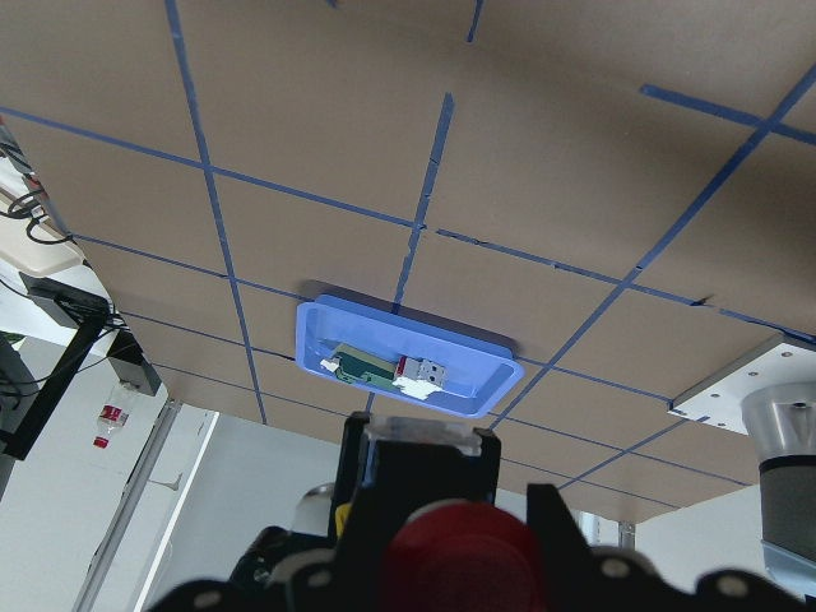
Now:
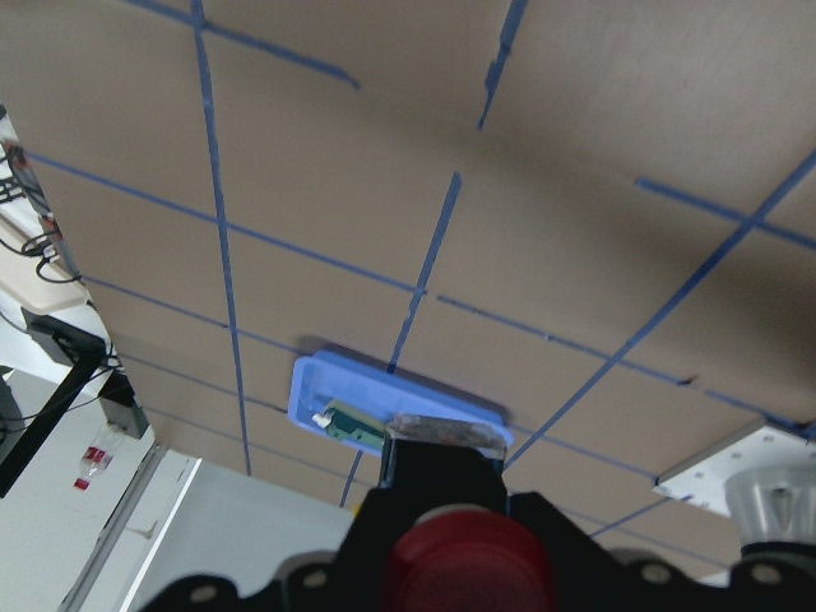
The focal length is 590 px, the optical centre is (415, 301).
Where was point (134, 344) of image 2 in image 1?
[135, 301]
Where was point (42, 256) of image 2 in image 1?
[31, 217]
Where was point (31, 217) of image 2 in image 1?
[13, 177]
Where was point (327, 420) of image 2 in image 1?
[335, 364]
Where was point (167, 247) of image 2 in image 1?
[153, 198]
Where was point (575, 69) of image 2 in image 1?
out of view
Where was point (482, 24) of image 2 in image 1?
out of view
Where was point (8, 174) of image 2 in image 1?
out of view
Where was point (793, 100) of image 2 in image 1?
out of view
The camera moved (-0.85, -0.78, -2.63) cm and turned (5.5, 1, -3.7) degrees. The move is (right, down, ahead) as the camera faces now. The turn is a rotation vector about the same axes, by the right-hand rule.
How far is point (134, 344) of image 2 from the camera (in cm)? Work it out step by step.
Match in image 1: (135, 301)
Lens distortion: small
Without the rotation = (135, 301) rotated by (-5.5, -1, 3.7) degrees = (120, 339)
Shift in x = 120 − 134 = -14 px
Pixels from centre = 120 − 415 = -295 px
Depth = (focal length × move right − pixels from centre × move ahead) ÷ shift = (590 × (-0.85) − (-295) × (-2.63)) ÷ (-14) = (-501.5 − 775.85) ÷ (-14) = -1277.35 ÷ (-14) = 91.2 cm
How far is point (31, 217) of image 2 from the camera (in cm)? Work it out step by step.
Match in image 1: (13, 177)
Lens distortion: small
Without the rotation = (13, 177) rotated by (-5.5, -1, 3.7) degrees = (12, 208)
Shift in x = 12 − 31 = -19 px
Pixels from centre = 12 − 415 = -403 px
Depth = (focal length × move right − pixels from centre × move ahead) ÷ shift = (590 × (-0.85) − (-403) × (-2.63)) ÷ (-19) = (-501.5 − 1059.89) ÷ (-19) = -1561.39 ÷ (-19) = 82.2 cm
